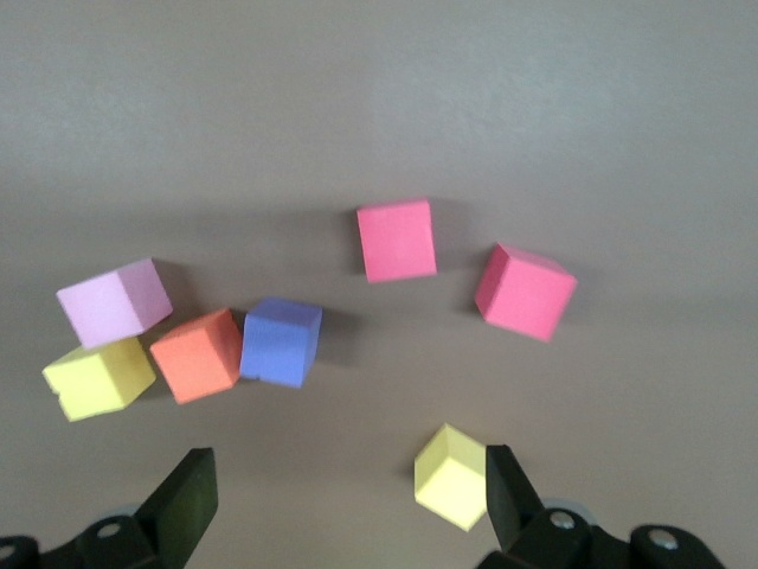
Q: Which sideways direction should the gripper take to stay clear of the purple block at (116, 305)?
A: right
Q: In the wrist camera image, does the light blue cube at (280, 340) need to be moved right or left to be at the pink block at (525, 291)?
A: right
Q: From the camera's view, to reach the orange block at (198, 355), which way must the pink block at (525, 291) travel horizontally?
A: left
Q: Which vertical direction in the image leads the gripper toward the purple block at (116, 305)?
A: up
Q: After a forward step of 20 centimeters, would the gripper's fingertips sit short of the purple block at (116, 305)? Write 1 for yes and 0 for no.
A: 1
